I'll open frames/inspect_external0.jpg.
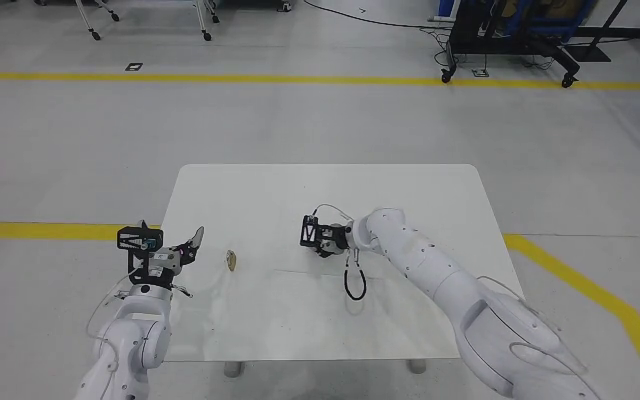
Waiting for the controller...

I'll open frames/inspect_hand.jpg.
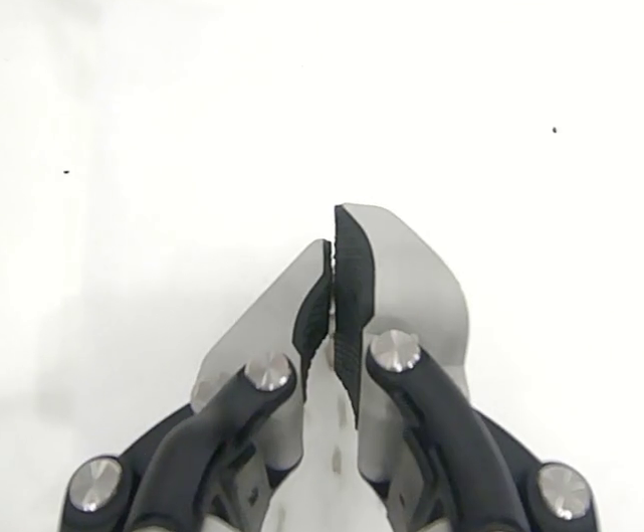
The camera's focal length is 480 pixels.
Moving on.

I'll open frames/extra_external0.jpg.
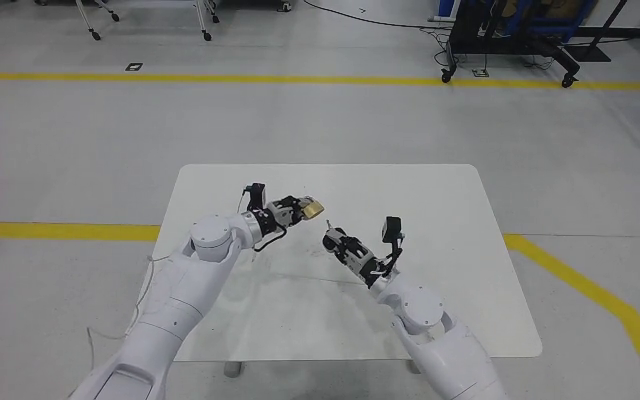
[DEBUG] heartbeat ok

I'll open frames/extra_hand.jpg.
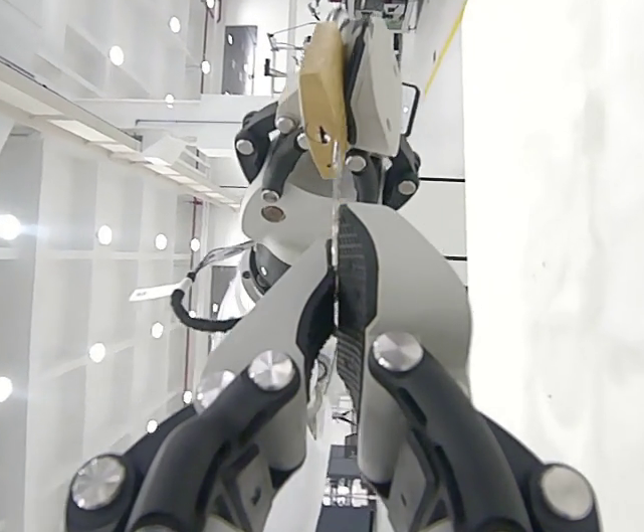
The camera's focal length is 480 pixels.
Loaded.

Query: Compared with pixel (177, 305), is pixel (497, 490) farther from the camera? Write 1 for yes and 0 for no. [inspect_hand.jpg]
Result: 0
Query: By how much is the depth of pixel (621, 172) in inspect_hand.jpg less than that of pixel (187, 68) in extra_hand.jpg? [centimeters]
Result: 544.2 cm
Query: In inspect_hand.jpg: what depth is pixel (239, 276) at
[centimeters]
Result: 14.2 cm
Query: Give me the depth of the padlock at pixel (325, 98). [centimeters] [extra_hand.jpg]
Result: 16.2 cm
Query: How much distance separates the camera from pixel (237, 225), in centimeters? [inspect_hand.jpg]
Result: 14.3 cm
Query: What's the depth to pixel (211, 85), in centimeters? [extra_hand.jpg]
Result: 575.9 cm
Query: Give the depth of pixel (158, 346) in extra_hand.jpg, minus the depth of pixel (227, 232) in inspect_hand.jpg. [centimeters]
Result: 538.5 cm
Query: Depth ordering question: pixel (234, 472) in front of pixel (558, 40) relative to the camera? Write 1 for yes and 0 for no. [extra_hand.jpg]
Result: 1
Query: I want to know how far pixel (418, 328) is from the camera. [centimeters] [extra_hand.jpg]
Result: 9.7 cm
